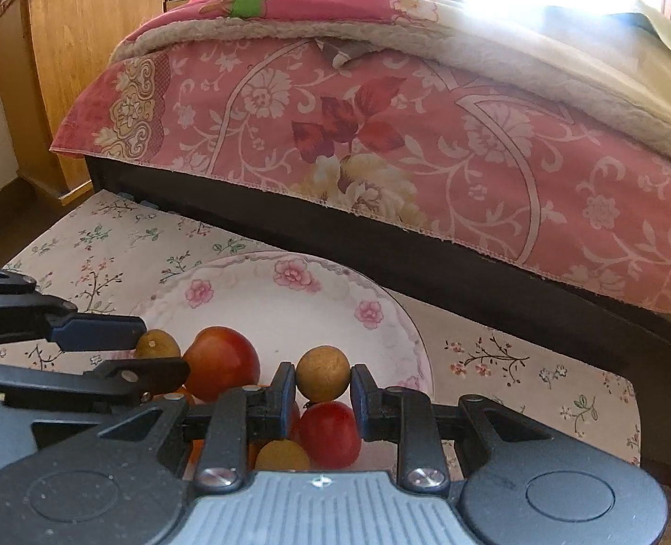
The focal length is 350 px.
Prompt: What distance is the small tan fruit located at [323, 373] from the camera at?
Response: 134 millimetres

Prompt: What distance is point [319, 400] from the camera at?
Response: 138 millimetres

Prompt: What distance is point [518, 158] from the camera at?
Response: 182 millimetres

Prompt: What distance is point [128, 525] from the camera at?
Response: 36 millimetres

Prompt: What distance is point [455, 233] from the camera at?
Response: 215 millimetres

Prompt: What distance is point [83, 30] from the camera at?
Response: 463 millimetres

